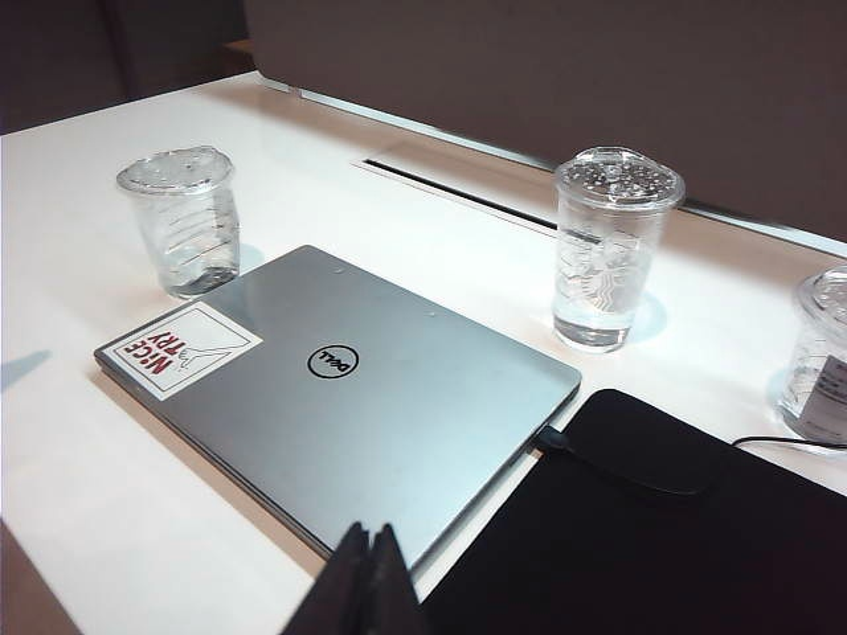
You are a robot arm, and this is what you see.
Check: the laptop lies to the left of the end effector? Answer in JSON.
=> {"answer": true}
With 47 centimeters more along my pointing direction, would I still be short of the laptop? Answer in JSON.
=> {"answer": false}
